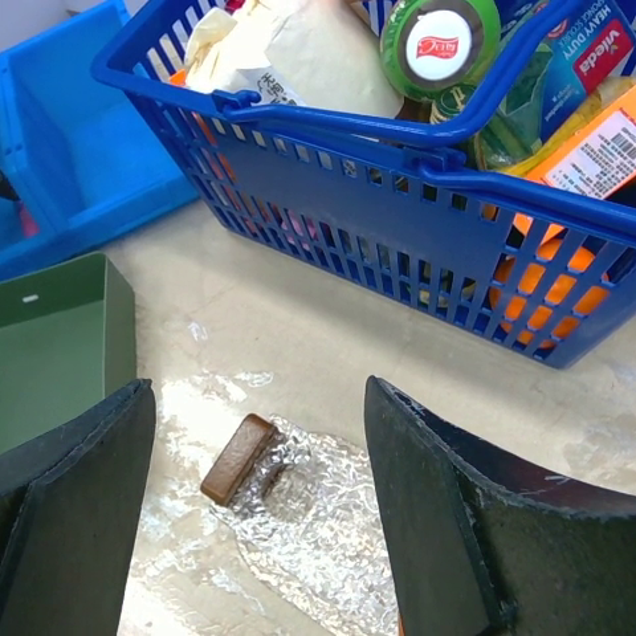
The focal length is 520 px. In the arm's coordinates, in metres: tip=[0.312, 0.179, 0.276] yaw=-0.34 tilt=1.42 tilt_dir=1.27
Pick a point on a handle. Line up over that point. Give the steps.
Handle: pixel (239, 109)
Where the gripper would land: (349, 535)
Offset right in the picture ≈ -0.022 m
Offset up in the picture ≈ 0.186 m
Picture right, in the arm's axes = (cos(yaw), sin(yaw)) = (cos(-0.34), sin(-0.34)) = (0.943, -0.333)
Picture up, in the arm's axes = (-sin(yaw), cos(yaw)) = (0.333, 0.943)
Move = offset right × picture right + offset up × picture up = -0.022 × (0.943, -0.333) + 0.186 × (0.333, 0.943) = (0.041, 0.183) m
Goal = tip + move = (0.312, 0.179) + (0.041, 0.183) = (0.353, 0.362) m
Length of the move = √(0.041² + 0.183²) = 0.188 m
Lined up before moving (within 0.02 m)? 0.188 ≥ 0.02, so no
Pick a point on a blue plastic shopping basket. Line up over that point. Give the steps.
Blue plastic shopping basket: pixel (394, 219)
Where the gripper would land: (349, 535)
Offset right in the picture ≈ 0.055 m
Offset up in the picture ≈ 0.157 m
Picture right, in the arm's axes = (cos(yaw), sin(yaw)) = (cos(-0.34), sin(-0.34)) = (0.943, -0.333)
Picture up, in the arm's axes = (-sin(yaw), cos(yaw)) = (0.333, 0.943)
Move = offset right × picture right + offset up × picture up = 0.055 × (0.943, -0.333) + 0.157 × (0.333, 0.943) = (0.104, 0.130) m
Goal = tip + move = (0.312, 0.179) + (0.104, 0.130) = (0.416, 0.309) m
Length of the move = √(0.104² + 0.130²) = 0.166 m
Lined up before moving (within 0.02 m)? 0.166 ≥ 0.02, so no
